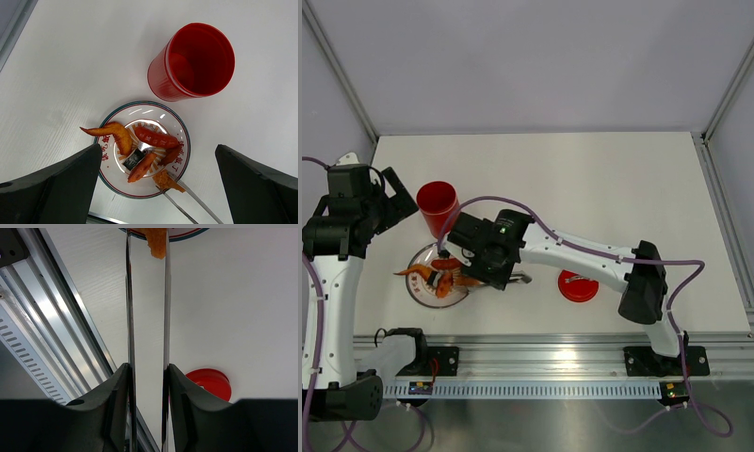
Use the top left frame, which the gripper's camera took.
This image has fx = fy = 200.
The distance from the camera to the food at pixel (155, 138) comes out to 39.8 cm.
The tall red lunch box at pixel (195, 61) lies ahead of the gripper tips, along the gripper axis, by 27.5 cm.
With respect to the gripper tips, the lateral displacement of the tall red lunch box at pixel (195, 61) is 6.6 cm to the right.
